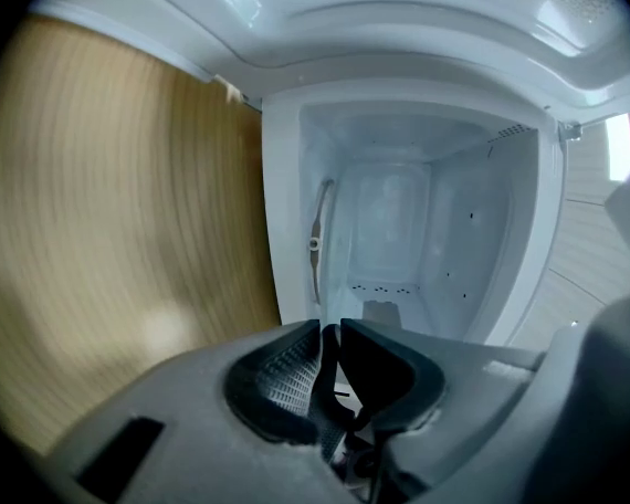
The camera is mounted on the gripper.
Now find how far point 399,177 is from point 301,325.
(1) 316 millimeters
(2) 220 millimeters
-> (1) 316 millimeters
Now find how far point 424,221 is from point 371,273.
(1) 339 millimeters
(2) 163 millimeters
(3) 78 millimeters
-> (2) 163 millimeters
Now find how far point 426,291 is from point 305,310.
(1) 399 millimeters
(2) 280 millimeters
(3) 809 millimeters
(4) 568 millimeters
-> (2) 280 millimeters
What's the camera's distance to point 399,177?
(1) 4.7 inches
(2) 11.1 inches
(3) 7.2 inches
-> (2) 11.1 inches
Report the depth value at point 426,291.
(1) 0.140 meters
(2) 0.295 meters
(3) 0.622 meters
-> (2) 0.295 meters
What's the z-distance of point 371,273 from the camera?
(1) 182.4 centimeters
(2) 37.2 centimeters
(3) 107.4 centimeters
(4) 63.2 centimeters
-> (2) 37.2 centimeters
